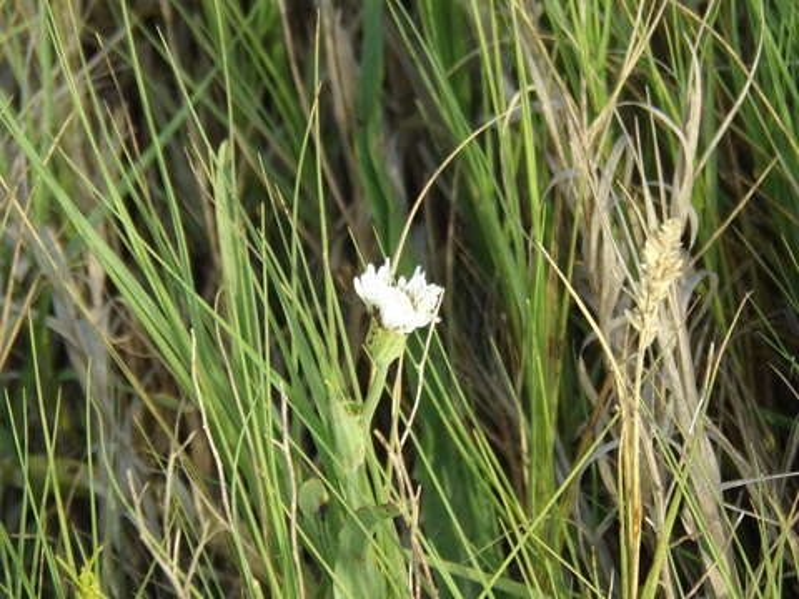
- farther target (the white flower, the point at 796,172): point at 796,172
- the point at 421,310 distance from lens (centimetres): 63.8
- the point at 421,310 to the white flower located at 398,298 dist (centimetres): 1.0
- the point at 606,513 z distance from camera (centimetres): 80.6
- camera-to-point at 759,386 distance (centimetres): 83.9
